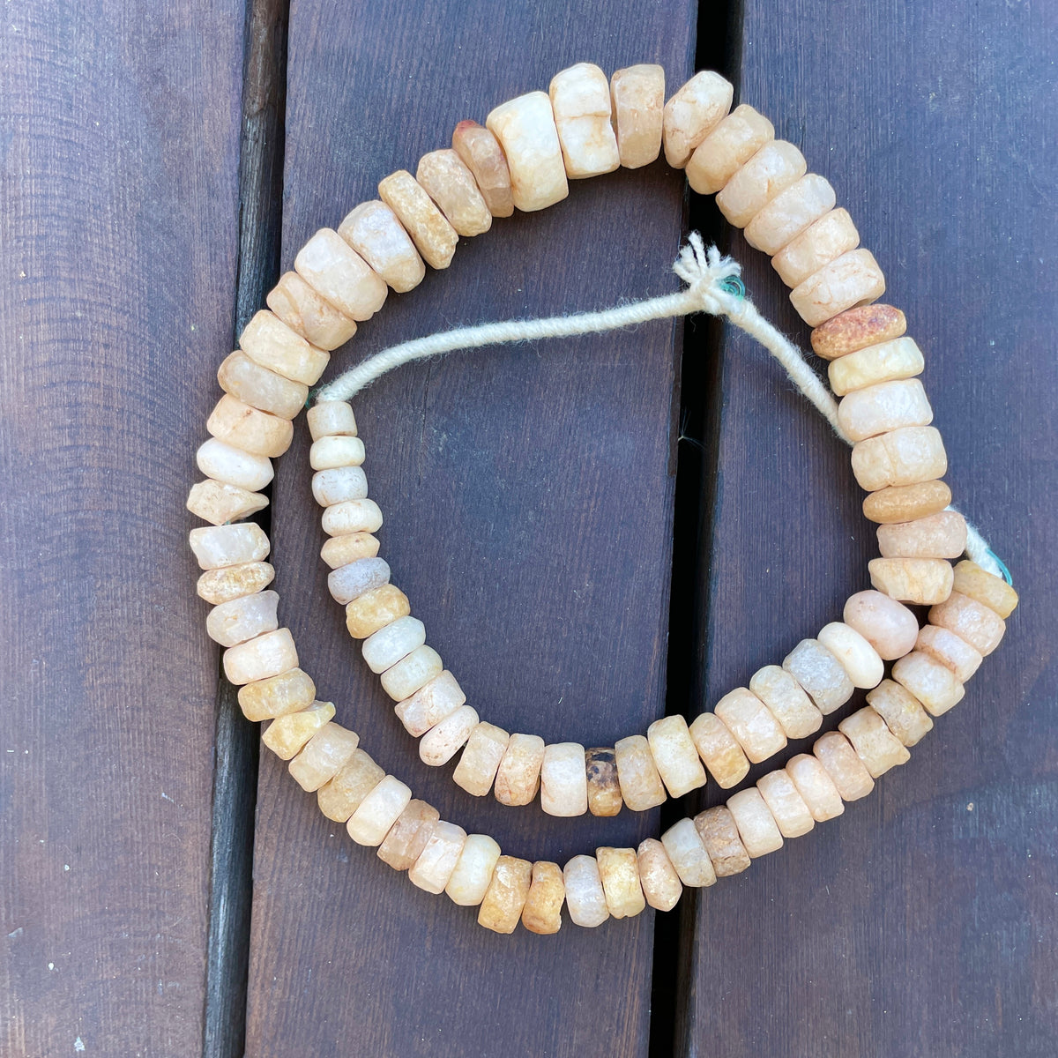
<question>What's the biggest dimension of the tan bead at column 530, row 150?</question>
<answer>Roughly 2.2 cm</answer>
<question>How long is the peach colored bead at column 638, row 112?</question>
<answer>Roughly 2.0 cm</answer>
